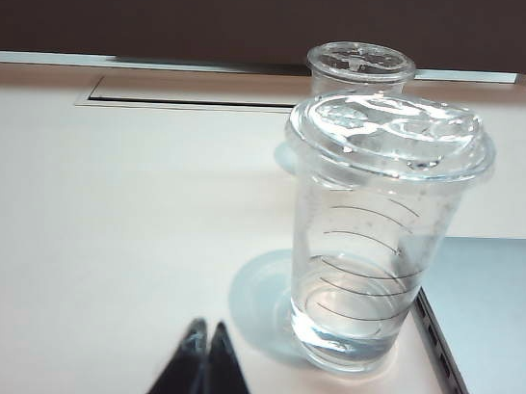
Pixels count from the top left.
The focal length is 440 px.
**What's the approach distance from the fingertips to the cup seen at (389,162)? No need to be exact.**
Around 9 cm forward.

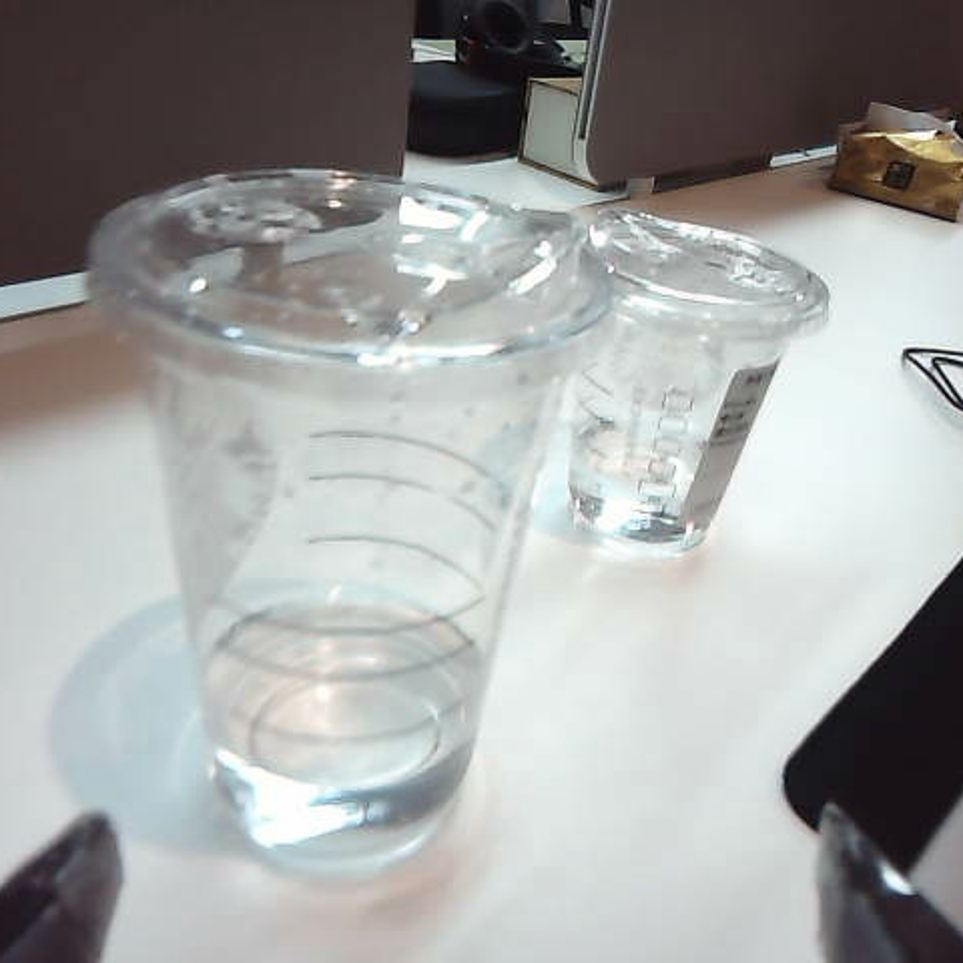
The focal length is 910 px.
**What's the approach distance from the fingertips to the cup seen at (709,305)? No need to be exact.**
Around 23 cm forward.

